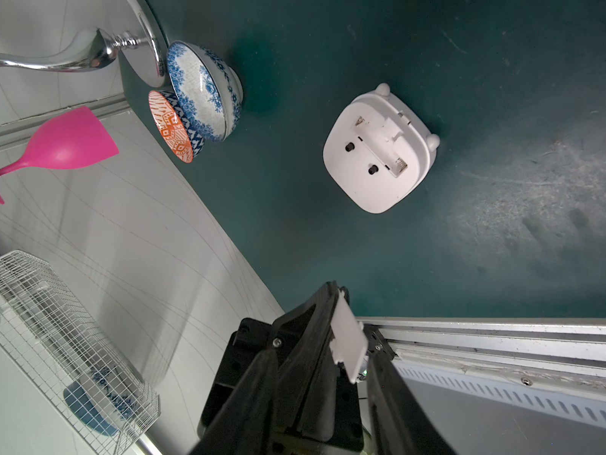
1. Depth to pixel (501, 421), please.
34 centimeters
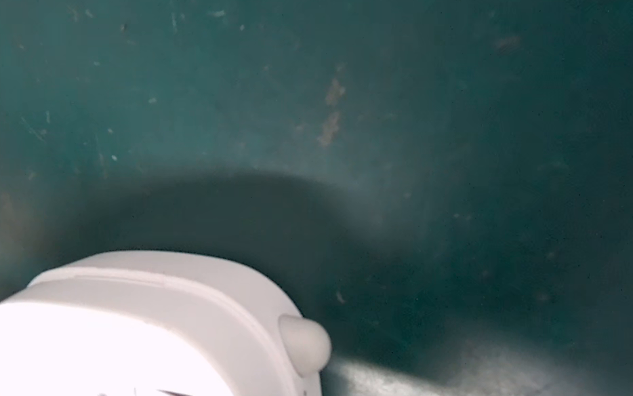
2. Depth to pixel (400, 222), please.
12 centimeters
